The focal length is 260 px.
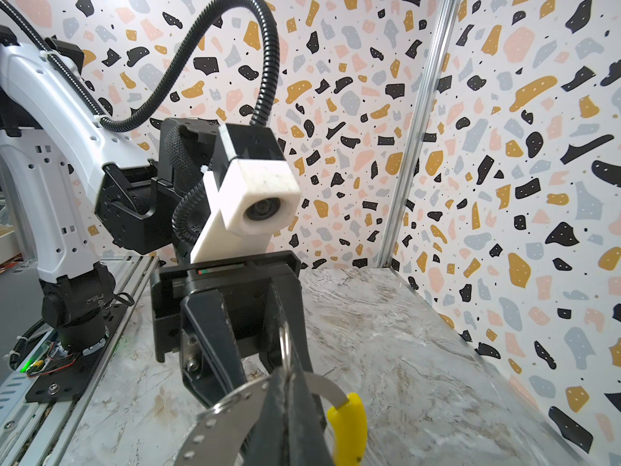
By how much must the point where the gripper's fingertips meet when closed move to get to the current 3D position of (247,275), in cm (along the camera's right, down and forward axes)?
(-3.2, -2.4, 7.4)

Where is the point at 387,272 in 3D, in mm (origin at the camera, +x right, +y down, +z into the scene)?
(240, 117, 856)

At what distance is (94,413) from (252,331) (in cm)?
35.9

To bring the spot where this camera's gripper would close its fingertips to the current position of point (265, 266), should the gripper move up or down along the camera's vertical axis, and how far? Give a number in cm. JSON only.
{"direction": "up", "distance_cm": 2.7}

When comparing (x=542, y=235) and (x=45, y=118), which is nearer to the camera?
(x=45, y=118)

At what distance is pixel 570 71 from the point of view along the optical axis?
478mm

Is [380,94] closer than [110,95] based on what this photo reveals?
No

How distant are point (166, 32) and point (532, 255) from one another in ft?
2.892

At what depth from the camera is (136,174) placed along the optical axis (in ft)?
0.795

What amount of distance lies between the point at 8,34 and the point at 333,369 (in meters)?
0.607

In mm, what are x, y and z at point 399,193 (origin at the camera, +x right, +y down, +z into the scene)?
(273, -117, 849)

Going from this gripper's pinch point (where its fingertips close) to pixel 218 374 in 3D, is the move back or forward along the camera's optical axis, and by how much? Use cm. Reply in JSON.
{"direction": "forward", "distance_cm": 3.3}

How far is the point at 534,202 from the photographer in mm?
526

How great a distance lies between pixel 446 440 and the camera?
41.5cm

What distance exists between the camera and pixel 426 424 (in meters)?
0.430

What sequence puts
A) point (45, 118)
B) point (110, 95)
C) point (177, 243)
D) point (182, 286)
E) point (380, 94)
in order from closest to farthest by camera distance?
point (182, 286)
point (177, 243)
point (45, 118)
point (110, 95)
point (380, 94)

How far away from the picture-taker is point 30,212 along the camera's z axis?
0.323m

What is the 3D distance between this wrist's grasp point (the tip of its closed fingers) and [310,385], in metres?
0.016

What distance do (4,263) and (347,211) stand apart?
926mm

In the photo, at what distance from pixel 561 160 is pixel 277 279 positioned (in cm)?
56.8

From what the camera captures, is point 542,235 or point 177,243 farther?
point 542,235

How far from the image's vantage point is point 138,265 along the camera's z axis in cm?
67.2

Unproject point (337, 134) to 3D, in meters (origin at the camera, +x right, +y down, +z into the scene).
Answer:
(0.072, -0.265, 0.758)

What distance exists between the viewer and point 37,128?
0.993ft

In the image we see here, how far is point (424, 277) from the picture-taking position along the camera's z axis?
2.556ft

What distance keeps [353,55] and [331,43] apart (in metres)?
0.066

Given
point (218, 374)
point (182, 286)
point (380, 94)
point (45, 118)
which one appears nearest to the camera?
point (218, 374)
